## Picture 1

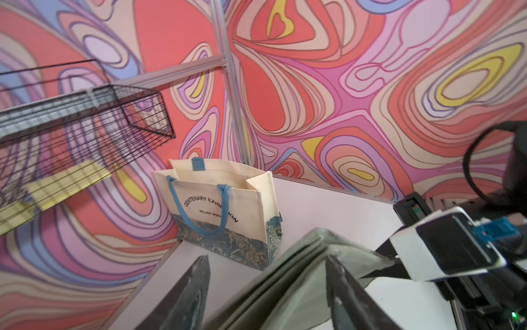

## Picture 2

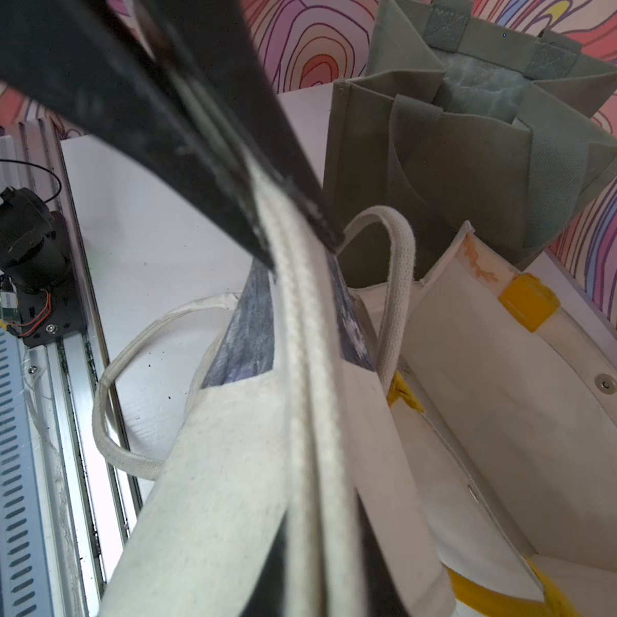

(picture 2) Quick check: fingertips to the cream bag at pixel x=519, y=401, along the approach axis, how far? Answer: 8.3 in
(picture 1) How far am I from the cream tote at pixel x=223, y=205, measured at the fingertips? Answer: 13.9 in
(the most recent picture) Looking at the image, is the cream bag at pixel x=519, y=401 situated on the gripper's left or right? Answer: right
